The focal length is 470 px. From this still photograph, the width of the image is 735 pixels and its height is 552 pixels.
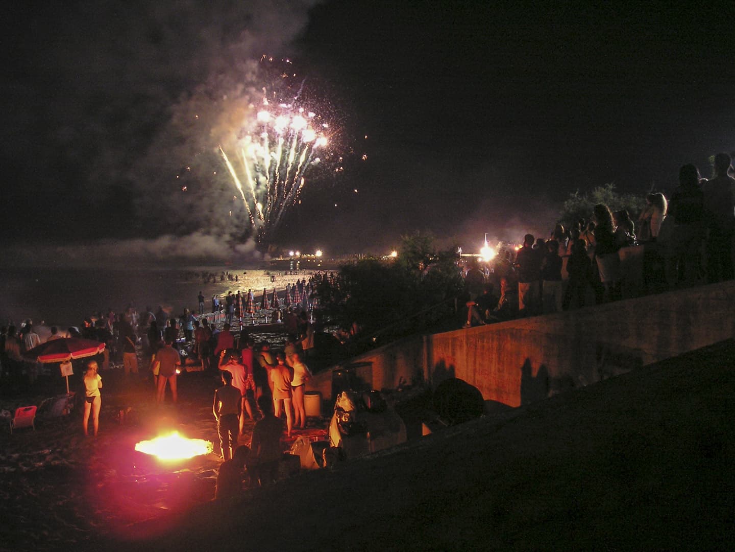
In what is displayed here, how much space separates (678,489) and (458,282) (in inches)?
603

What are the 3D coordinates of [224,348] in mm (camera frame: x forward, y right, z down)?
(12648, -3819, 1947)

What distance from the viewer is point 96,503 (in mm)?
6625

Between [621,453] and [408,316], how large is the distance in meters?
12.9

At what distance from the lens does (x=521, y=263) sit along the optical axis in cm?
963

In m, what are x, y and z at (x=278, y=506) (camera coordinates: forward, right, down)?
(2.61, -0.49, 1.27)

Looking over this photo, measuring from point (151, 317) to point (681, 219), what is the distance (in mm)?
19657

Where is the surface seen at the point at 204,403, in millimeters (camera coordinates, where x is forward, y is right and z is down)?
(11547, -3973, 3112)

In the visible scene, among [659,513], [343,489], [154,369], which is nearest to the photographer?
[659,513]

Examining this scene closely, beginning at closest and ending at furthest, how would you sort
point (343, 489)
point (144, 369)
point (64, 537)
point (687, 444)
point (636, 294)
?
point (687, 444) → point (343, 489) → point (64, 537) → point (636, 294) → point (144, 369)

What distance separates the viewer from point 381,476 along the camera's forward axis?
8.98 feet

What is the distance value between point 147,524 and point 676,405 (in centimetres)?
304

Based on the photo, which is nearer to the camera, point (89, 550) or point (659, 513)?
point (659, 513)

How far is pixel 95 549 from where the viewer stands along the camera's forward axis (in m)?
2.48

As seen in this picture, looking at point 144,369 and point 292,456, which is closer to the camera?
point 292,456

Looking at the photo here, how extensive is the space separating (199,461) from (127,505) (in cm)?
150

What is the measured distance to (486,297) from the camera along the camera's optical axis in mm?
11797

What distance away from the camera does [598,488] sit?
6.95ft

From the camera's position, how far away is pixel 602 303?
7.07 m

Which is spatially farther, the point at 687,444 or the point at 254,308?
the point at 254,308

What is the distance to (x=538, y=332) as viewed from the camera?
7738mm

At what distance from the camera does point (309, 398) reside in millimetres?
10352

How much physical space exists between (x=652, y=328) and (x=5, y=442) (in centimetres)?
1098
